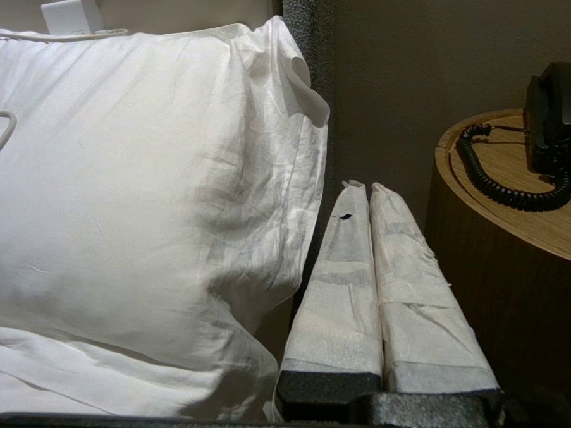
**What distance is there between point [422, 107] and point [470, 279]? Give it in centimeters.**
40.6 cm

**Point [460, 179] and point [422, 107]: which is further from the camera?**
point [422, 107]

**Find the difference in distance from the camera, point [402, 141] versus point [176, 349]. Give it in centimeters.**
48.0 cm

**I'd like the distance from the camera to point [69, 78]. Give it in centimeters.**
40.9 cm

**In three-dimensional space, how far apart are point [176, 349] and point [460, 179]? Give it in centimeters.**
32.9 cm

**In the actual world, point [402, 141] is how far from point [69, 78]? Give it in centimeters.**
54.6 cm

**What's the distance from my viewpoint to point [470, 279]? Give it in centimeters.**
40.0 cm

